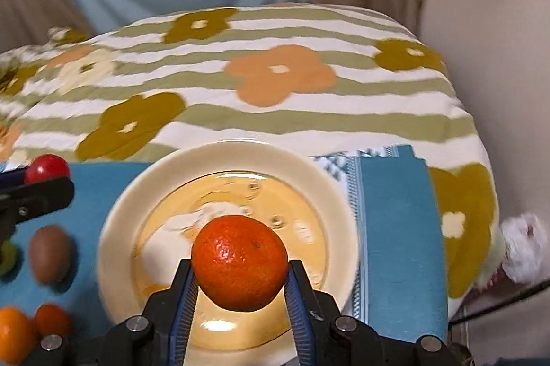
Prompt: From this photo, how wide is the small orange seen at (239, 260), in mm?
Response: 37

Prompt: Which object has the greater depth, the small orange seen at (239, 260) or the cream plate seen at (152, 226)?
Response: cream plate

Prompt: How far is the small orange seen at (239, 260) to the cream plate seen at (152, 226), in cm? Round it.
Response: 18

